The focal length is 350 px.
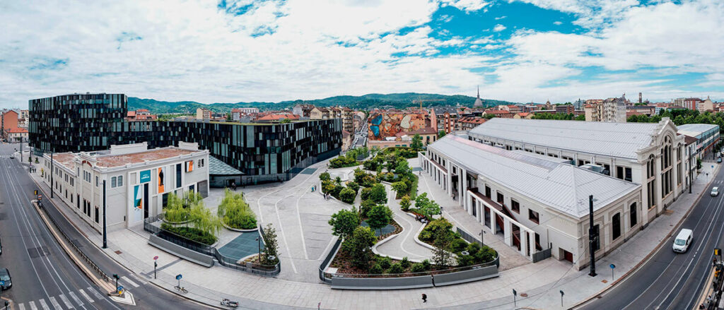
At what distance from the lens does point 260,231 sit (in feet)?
147

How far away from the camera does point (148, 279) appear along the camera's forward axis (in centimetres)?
3269

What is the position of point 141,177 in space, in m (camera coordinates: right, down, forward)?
(-29.94, 3.07, 47.78)

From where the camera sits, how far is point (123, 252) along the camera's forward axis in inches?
1528

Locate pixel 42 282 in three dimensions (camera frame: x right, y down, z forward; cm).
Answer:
(-2883, 1153, 3178)

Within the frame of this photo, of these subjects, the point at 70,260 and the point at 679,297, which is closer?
the point at 679,297

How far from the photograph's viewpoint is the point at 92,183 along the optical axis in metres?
46.2

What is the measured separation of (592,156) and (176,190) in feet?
205

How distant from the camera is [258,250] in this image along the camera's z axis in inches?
1556

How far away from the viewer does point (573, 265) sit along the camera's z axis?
3228 centimetres

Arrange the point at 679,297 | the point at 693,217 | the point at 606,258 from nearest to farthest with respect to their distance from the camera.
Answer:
the point at 679,297, the point at 606,258, the point at 693,217

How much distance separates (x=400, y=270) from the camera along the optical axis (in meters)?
31.5

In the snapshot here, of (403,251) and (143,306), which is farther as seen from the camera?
(403,251)

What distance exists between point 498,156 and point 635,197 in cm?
1817

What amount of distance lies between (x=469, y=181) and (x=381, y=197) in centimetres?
1398

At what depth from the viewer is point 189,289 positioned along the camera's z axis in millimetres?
30391

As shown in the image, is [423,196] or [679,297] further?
[423,196]

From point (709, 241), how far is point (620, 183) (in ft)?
34.9

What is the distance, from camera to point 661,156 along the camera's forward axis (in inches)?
1857

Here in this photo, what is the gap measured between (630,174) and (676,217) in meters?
8.07

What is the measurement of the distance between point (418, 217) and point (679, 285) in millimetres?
27047

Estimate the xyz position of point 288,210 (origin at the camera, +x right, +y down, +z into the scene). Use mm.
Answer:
(-11583, 8756, 55281)

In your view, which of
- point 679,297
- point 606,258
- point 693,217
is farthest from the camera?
point 693,217
